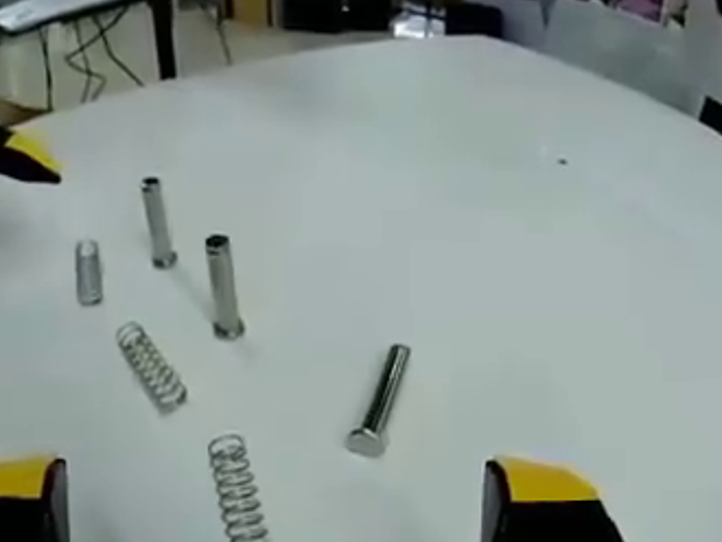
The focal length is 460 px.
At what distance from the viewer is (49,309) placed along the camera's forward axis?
23.2 centimetres

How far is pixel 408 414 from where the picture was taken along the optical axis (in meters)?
0.208

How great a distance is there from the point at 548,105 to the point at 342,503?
2.099ft

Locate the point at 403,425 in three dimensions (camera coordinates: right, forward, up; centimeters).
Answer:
(2.1, 20.4, -6.9)

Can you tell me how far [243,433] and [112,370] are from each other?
0.258ft

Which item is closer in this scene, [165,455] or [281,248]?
[165,455]

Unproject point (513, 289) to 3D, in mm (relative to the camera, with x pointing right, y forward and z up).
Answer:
(98, 287, -12)

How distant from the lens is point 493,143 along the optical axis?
47.9cm

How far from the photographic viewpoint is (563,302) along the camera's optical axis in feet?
0.924

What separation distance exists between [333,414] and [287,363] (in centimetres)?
3.7

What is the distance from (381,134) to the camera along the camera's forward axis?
18.43 inches

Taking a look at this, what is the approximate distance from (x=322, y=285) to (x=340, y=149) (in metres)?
0.200

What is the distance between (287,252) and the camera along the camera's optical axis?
29.7 centimetres

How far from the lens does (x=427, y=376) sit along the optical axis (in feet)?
0.746

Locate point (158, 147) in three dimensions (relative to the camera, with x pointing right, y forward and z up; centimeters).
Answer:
(-19.6, 41.6, 12.5)

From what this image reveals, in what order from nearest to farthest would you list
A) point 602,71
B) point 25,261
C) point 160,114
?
point 25,261 < point 160,114 < point 602,71

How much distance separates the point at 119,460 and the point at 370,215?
0.783ft

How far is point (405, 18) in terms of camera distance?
4231 millimetres

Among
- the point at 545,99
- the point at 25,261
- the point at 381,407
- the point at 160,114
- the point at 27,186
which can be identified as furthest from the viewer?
the point at 545,99

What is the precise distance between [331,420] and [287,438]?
0.071 feet

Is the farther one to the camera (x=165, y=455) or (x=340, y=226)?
(x=340, y=226)

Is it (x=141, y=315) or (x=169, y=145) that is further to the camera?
(x=169, y=145)

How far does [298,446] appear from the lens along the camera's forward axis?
18.9 cm
